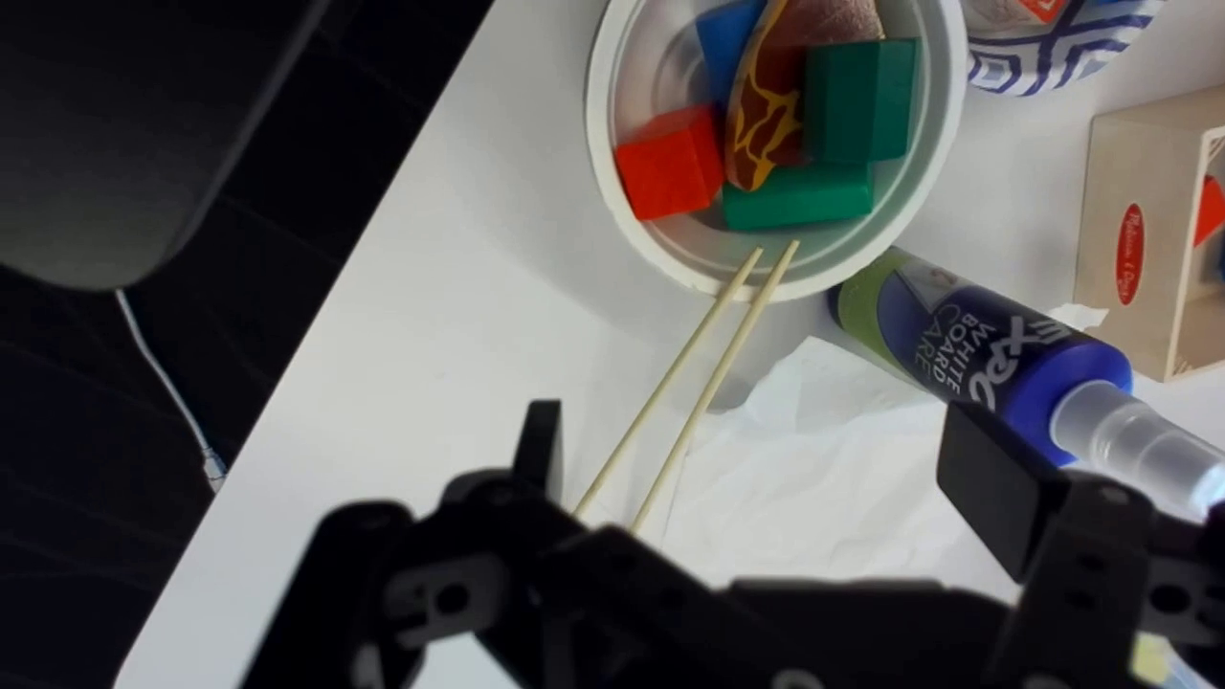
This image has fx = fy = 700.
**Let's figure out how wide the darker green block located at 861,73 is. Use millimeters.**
38 millimeters

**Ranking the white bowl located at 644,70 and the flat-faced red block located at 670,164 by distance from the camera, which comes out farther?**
the white bowl

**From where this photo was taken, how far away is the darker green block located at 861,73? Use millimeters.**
245 millimeters

